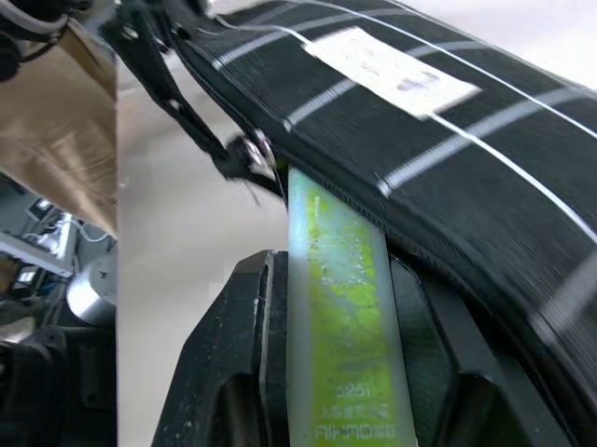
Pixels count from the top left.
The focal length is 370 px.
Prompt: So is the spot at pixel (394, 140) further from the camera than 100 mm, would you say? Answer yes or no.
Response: no

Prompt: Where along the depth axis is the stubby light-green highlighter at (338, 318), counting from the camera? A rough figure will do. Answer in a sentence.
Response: In this image, the depth of the stubby light-green highlighter at (338, 318) is roughly 73 mm.

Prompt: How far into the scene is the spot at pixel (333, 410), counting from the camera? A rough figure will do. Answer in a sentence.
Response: The distance from the camera to the spot at pixel (333, 410) is 66 mm.

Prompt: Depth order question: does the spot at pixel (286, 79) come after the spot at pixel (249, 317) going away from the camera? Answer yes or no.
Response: yes

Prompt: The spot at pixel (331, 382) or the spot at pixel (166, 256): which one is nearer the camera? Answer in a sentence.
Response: Of the spot at pixel (166, 256) and the spot at pixel (331, 382), the one nearer the lens is the spot at pixel (331, 382).

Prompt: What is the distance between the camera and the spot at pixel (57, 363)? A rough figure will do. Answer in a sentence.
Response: Measured from the camera, the spot at pixel (57, 363) is 293 mm away.

